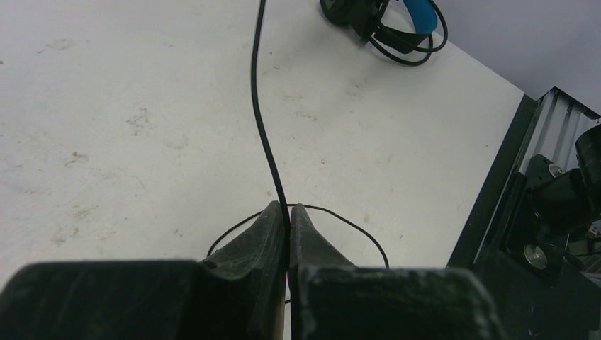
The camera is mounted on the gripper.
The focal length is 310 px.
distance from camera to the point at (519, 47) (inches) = 22.0
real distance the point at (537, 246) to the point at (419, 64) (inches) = 12.4
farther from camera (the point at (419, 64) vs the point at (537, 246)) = point at (419, 64)
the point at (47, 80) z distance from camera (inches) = 12.8
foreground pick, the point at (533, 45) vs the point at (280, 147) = point at (280, 147)
